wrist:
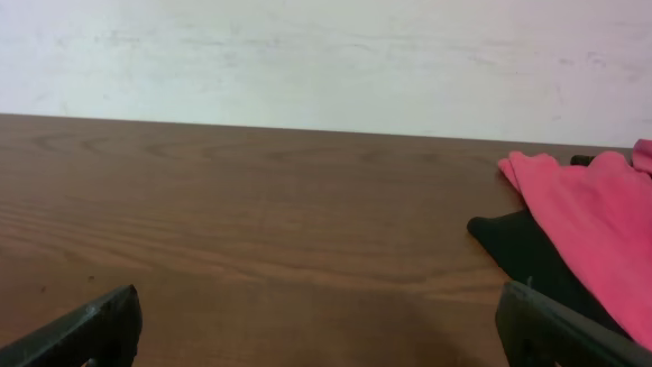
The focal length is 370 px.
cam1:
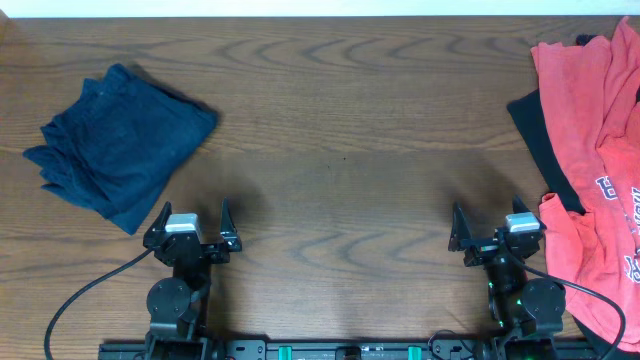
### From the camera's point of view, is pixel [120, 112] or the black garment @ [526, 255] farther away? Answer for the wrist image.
Pixel [120, 112].

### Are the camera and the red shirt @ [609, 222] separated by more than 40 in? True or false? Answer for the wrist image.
False.

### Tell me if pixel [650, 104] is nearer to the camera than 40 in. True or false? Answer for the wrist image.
True.

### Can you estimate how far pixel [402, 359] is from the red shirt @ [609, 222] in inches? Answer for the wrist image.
11.2 in.

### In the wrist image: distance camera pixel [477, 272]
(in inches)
13.5 in.

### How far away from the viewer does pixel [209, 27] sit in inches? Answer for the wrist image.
21.8 in.

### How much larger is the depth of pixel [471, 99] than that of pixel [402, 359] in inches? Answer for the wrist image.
12.0 in.

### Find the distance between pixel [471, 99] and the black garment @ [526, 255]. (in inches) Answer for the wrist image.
11.7 in.

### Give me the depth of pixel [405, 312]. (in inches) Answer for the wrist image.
11.9 in.

